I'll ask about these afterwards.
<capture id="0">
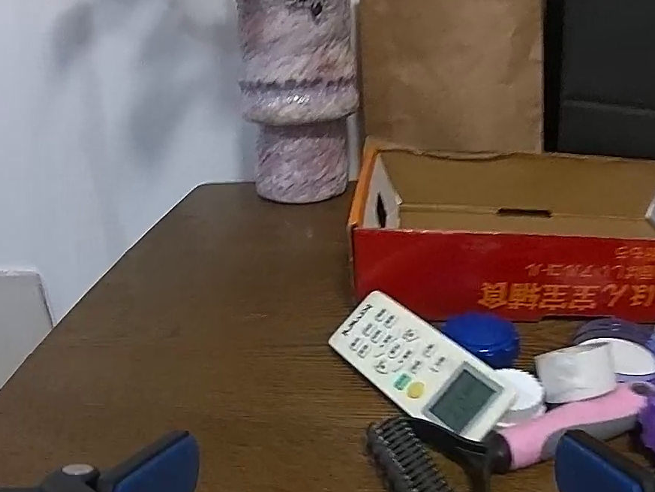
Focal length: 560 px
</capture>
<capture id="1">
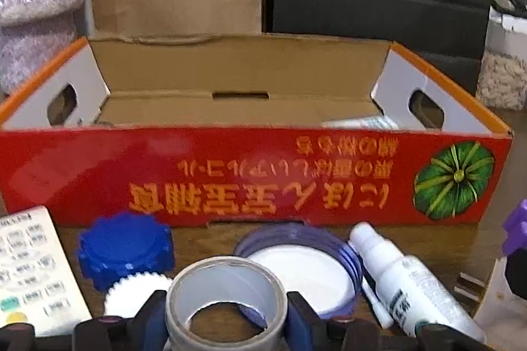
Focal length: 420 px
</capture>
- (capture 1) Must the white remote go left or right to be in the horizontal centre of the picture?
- Right
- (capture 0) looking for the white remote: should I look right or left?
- Right
